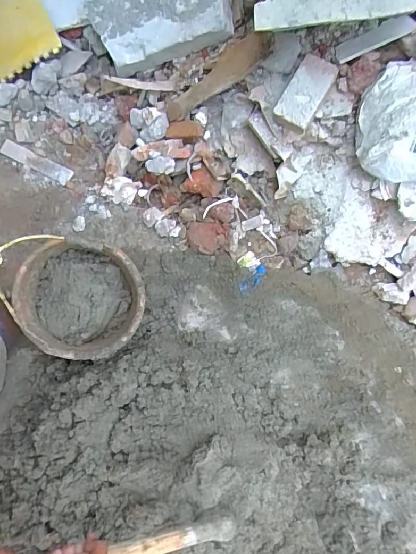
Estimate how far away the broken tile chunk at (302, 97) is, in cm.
93.5
